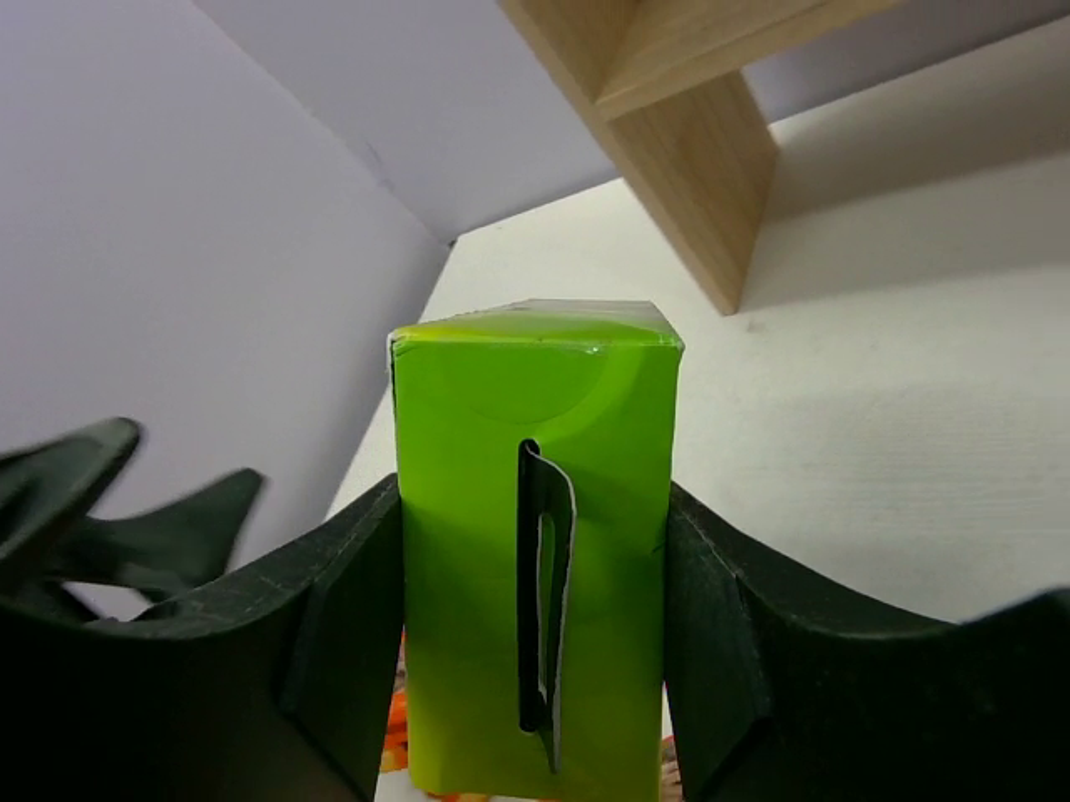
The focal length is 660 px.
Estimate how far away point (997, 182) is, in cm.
44.6
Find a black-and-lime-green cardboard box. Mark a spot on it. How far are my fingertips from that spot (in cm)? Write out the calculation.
Where the fingertips would meet: pixel (518, 481), depth ≈ 14.9 cm
Black-and-lime-green cardboard box: pixel (574, 376), depth ≈ 11.3 cm
Forward = object depth - fingertip depth = 11.3 - 14.9 = -3.6 cm
Right of the fingertips ≈ 1.0 cm
Down from the fingertips ≈ -2.3 cm
Straight-line distance = sqrt(forward^2 + right^2 + down^2) = sqrt((-3.6)^2 + 1.0^2 + (-2.3)^2) = 4.4 cm
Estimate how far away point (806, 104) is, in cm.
61.5
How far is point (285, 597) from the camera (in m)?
0.08
